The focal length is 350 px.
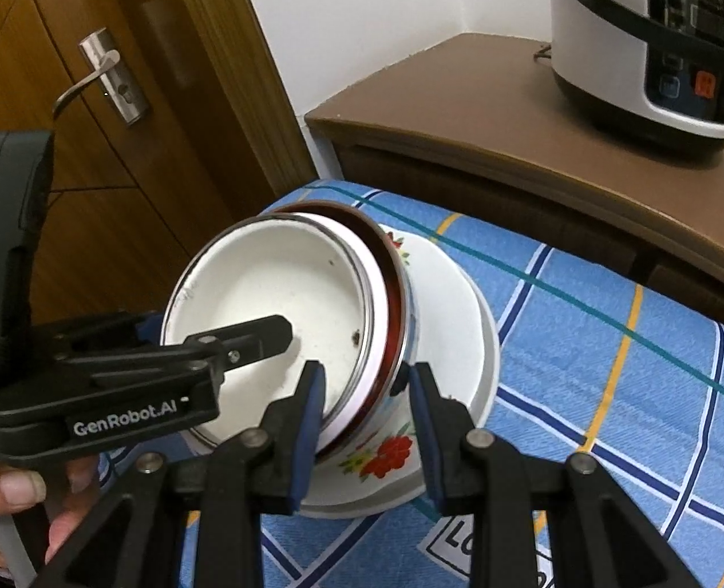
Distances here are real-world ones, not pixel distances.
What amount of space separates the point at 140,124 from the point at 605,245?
0.565m

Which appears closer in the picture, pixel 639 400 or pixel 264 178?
pixel 639 400

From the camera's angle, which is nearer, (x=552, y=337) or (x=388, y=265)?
(x=388, y=265)

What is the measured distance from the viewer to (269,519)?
0.540ft

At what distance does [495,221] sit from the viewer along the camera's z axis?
11.42 inches

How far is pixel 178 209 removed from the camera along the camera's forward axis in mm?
487

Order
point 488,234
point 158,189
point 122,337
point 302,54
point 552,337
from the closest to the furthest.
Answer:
point 122,337 < point 552,337 < point 488,234 < point 302,54 < point 158,189

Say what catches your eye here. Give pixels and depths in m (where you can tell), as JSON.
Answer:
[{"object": "blue checked cloth", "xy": [660, 407]}, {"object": "wooden door", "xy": [99, 75], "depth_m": 0.287}, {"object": "white plate", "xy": [491, 367], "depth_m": 0.182}, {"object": "flowered dish", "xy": [447, 326], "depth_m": 0.181}, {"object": "rice cooker", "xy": [654, 35]}]

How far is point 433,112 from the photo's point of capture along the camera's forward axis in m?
0.300

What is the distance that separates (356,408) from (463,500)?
52mm

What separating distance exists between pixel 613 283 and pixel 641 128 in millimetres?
134

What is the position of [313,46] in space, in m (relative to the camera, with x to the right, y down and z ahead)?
(-0.054, -0.277, 0.318)

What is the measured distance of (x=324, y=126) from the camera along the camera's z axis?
0.352m

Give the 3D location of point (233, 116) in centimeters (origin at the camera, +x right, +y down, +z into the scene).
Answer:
(-12.9, -17.7, 30.1)

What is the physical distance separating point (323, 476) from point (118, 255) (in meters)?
0.477

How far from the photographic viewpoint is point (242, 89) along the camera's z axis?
0.286 m

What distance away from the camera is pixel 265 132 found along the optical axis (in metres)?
0.329

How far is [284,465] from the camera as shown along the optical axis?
7.4 cm
